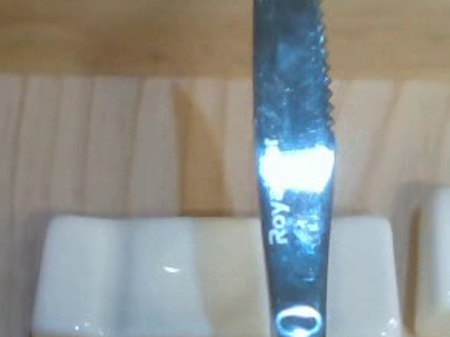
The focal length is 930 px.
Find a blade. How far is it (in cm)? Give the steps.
Pixel: (293, 111)
Opposite edges: (259, 193), (331, 191)
Size in the image = √((331 − 259)² + (193 − 191)²) = 72 px
Actual size ≈ 1.3 cm
Distance = focal length × actual size ÷ size in the image = 930 × 1.3 ÷ 72 = 16.8 cm
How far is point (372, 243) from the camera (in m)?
0.277
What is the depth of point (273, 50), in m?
0.169
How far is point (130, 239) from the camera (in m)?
0.283
